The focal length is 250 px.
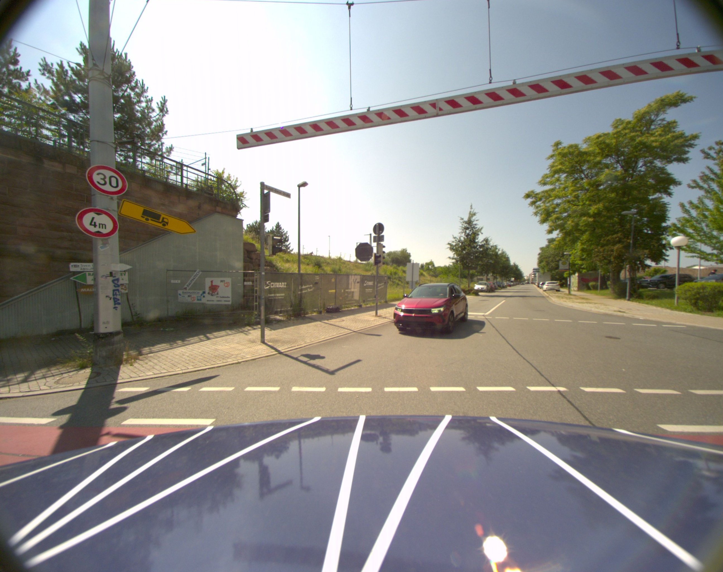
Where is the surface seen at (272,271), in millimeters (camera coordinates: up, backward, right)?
(1069, -15601, -5560)

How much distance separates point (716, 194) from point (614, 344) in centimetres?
1432

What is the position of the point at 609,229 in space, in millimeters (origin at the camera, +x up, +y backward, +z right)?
(4320, -18574, 18049)

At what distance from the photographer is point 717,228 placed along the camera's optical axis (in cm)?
1230

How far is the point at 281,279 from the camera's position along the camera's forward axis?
10.5 meters

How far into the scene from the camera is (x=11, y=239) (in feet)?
23.1

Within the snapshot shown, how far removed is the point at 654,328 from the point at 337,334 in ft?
36.2

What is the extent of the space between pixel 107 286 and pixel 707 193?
27.5 metres

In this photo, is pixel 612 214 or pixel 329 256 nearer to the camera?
pixel 612 214

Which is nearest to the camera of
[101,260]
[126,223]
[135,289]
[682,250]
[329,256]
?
[126,223]

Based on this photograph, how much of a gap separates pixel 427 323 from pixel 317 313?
6180 millimetres

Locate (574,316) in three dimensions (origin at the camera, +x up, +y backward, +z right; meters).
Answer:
(-1.30, -12.16, 10.13)

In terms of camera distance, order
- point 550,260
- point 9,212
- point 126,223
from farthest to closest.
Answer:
point 550,260, point 9,212, point 126,223

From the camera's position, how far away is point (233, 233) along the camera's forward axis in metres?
12.8

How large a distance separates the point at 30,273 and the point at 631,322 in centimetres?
2056

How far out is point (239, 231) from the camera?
43.0 feet

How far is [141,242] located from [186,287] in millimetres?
2444

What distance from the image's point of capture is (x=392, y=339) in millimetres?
8075

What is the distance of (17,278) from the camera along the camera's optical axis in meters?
7.16

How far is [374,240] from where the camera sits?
12.1 metres

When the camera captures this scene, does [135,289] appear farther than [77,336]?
Yes

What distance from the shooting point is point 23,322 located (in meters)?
7.12

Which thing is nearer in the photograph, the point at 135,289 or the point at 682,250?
the point at 135,289
